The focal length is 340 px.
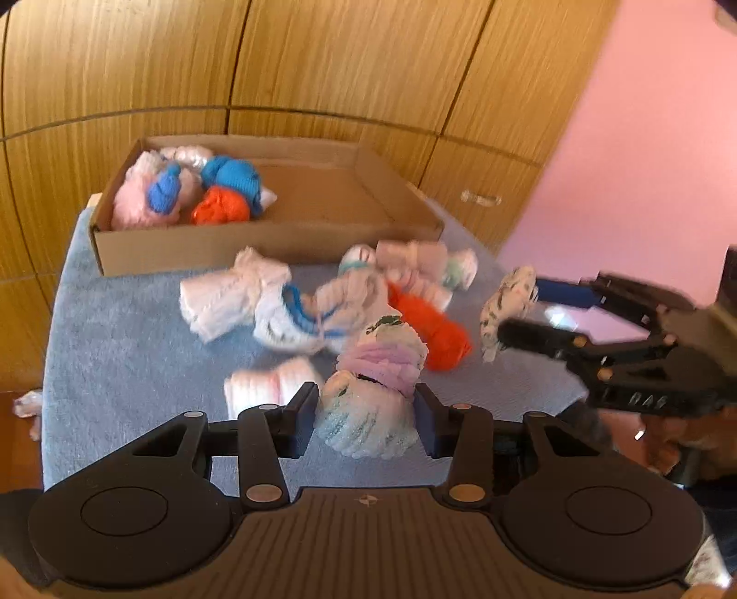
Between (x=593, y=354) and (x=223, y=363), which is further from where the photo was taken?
(x=223, y=363)

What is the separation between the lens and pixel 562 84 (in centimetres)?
52.0

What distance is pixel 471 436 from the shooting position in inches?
3.28

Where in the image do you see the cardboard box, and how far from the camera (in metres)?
[261,246], 0.269 metres

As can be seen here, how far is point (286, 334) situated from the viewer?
222mm

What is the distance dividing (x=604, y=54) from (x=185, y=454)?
0.864m

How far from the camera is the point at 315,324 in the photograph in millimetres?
227

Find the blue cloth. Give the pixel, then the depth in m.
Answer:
(115, 350), 0.192 m

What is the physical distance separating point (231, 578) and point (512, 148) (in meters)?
0.765

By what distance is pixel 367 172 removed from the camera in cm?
43.8

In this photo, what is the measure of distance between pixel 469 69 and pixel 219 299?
508 mm

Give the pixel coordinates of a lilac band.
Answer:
(380, 366)

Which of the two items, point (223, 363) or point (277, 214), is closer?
point (223, 363)

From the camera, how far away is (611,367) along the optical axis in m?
0.163

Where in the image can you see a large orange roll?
[435, 330]

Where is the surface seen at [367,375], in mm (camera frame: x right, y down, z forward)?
(-2, 26, 136)

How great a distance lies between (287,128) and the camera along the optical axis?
398mm

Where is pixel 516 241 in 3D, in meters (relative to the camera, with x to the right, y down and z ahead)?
(0.337, -0.161, 0.760)

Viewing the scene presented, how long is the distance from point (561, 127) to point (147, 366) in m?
0.812

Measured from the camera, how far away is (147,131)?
0.300 metres

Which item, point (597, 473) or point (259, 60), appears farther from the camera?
point (259, 60)
